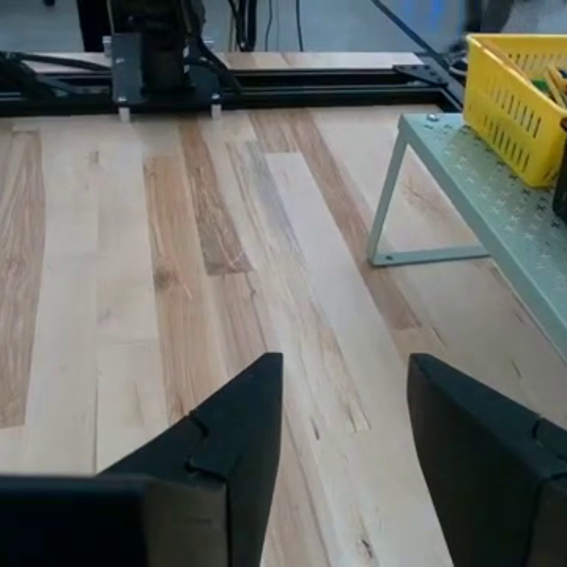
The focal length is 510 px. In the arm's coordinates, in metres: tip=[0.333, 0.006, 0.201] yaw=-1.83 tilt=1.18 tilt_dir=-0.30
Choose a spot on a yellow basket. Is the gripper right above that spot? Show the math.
Yellow basket: pixel (512, 115)
Where the gripper would land: below the image
Error right in the image ≈ 0.127 m
Error up in the image ≈ 0.236 m
Image right, in the arm's axes = (cos(yaw), sin(yaw)) = (cos(-1.83), sin(-1.83)) = (-0.256, -0.967)
Image up, in the arm's axes = (-sin(yaw), cos(yaw)) = (0.967, -0.256)
Move = error right · image right + error up · image up = 0.127 · (-0.256, -0.967) + 0.236 · (0.967, -0.256) = (0.196, -0.183) m
Goal = tip + move = (0.333, 0.006) + (0.196, -0.183) = (0.529, -0.177) m
Length of the move = √(0.196² + (-0.183)²) = 0.268 m
Lined up (within 0.02 m)? 0.268 ≥ 0.02, so no
